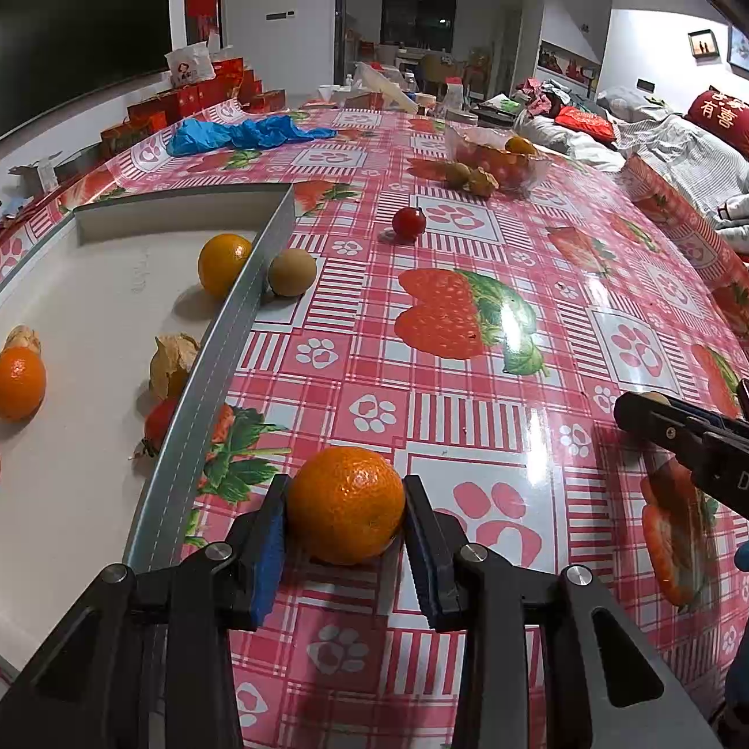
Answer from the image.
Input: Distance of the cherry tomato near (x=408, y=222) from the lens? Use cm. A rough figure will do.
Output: around 22 centimetres
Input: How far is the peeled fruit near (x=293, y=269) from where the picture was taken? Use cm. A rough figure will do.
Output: around 17 centimetres
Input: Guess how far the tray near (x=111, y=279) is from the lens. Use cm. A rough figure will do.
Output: around 20 centimetres
